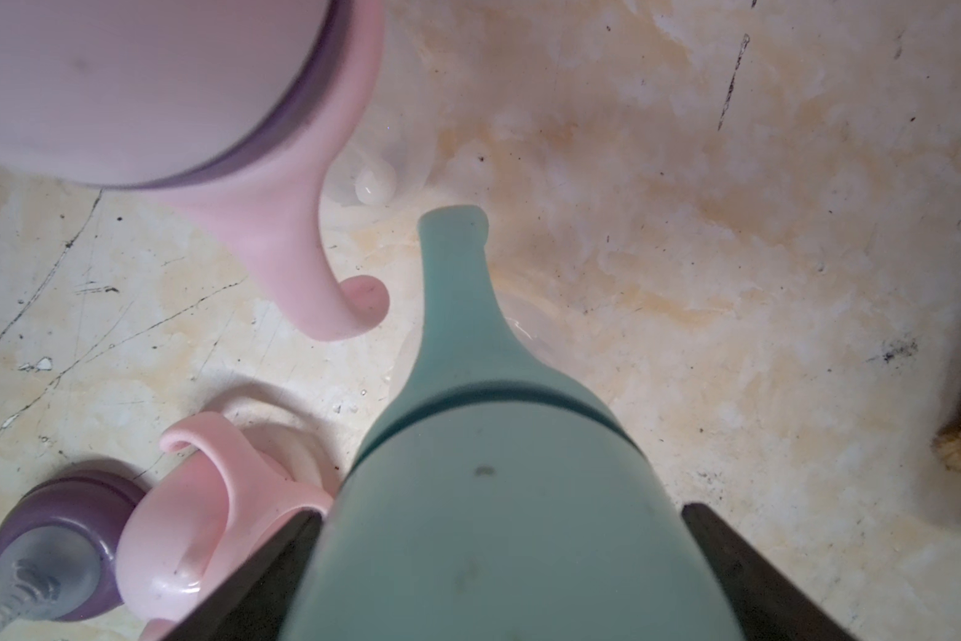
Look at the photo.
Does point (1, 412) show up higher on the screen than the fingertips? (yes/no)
Yes
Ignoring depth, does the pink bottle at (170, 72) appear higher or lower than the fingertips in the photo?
Higher
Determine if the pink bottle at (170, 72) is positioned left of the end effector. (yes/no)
Yes
